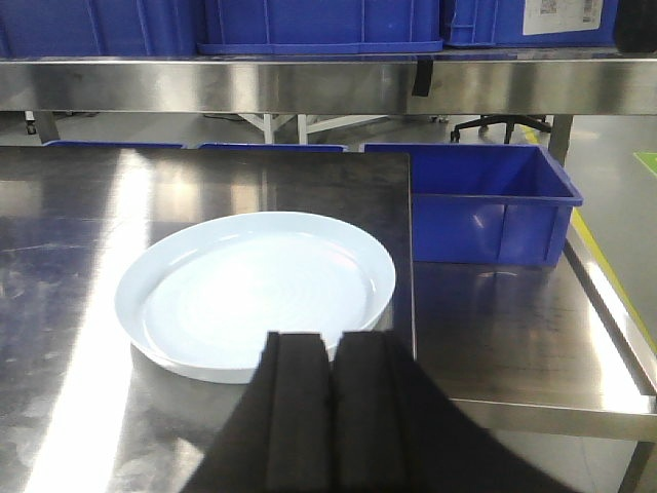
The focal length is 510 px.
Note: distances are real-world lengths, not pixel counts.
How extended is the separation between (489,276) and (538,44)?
489 mm

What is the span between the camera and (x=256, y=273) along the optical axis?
14.73 inches

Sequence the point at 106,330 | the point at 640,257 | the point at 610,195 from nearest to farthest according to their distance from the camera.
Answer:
the point at 106,330 → the point at 640,257 → the point at 610,195

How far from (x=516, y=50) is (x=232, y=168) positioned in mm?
390

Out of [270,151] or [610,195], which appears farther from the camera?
[610,195]

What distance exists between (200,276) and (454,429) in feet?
1.032

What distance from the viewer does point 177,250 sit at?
387mm

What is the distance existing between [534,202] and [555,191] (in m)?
0.085

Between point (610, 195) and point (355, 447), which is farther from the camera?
point (610, 195)

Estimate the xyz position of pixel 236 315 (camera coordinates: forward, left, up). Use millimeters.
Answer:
(333, 60, -56)

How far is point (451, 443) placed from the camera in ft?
0.246

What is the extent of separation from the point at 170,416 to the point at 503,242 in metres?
0.892

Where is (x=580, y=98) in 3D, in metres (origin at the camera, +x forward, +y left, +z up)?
(0.557, -0.275, 0.144)

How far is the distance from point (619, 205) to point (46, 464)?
2023 mm

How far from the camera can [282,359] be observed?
101mm

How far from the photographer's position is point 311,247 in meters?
0.402

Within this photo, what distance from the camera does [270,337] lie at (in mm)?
111

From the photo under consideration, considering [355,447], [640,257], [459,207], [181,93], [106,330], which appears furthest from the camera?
[640,257]

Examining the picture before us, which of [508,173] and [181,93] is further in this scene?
[508,173]

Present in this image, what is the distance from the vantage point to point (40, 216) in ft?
1.559

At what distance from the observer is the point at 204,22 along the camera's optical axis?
740mm

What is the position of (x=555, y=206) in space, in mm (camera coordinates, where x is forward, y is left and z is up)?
(978, -436, 44)

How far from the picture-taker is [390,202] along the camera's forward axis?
0.479m
